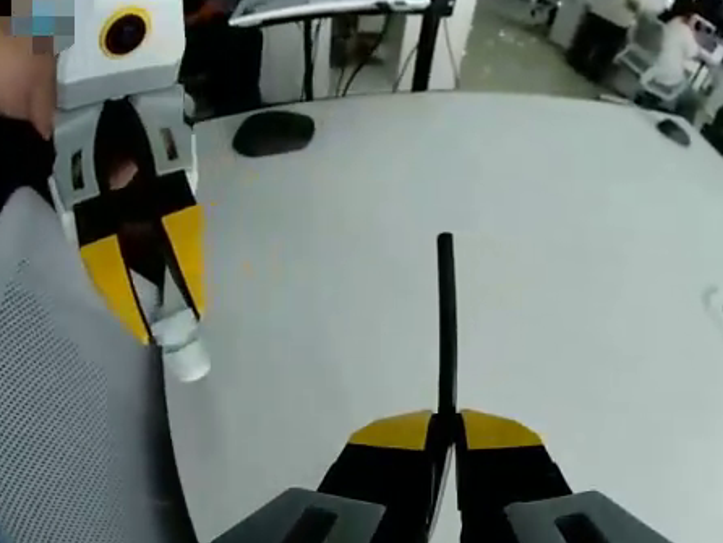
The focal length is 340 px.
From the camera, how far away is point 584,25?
2067 mm

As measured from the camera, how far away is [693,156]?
464mm

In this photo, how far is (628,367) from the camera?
9.25 inches

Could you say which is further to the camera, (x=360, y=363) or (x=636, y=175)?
(x=636, y=175)

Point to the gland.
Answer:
(187,352)

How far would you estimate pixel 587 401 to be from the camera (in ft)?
0.730

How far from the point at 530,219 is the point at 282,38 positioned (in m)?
1.509

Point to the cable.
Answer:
(446, 313)

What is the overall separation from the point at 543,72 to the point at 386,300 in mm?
2960

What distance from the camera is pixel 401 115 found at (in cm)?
42.9

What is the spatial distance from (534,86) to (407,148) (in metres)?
2.348

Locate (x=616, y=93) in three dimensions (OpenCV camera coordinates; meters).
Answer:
(2.071, -1.502, 1.986)

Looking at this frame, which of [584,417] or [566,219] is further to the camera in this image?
[566,219]

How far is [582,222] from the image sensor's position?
331 mm

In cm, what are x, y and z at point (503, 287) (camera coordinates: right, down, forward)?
(12.4, 1.6, 28.4)

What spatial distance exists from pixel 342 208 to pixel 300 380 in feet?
0.557

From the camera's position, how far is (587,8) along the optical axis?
2.004 m

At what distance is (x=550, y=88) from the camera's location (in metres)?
2.039
